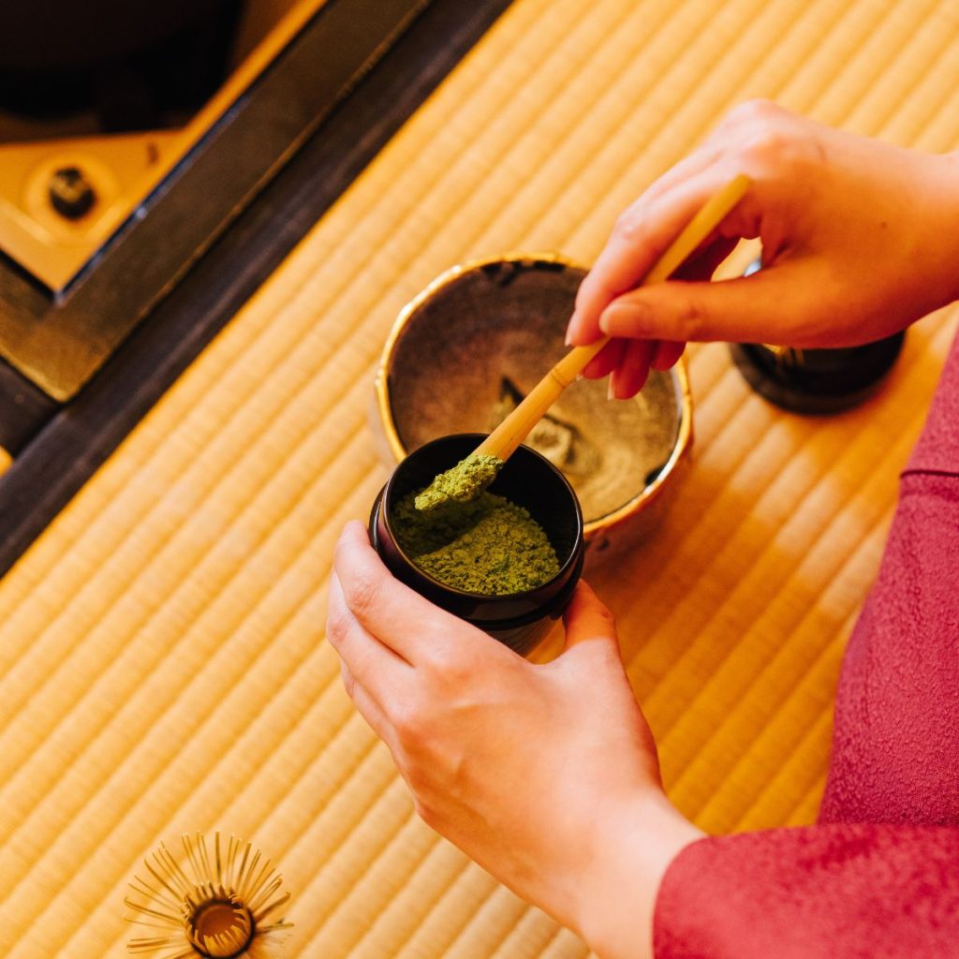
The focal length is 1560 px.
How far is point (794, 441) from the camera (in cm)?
63.9
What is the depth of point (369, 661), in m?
0.498
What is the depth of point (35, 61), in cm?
72.3
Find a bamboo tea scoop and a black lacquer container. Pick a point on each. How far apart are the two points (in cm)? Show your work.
Bamboo tea scoop: at (566, 369), depth ~ 51.4 cm
Black lacquer container: at (517, 489), depth ~ 53.8 cm
Offset across the image ~ 4.3 cm
Depth offset = 53.8 - 51.4 = 2.4 cm
Straight-line distance = sqrt(offset across the image**2 + depth offset**2) = sqrt(4.3**2 + 2.4**2) = 4.9 cm
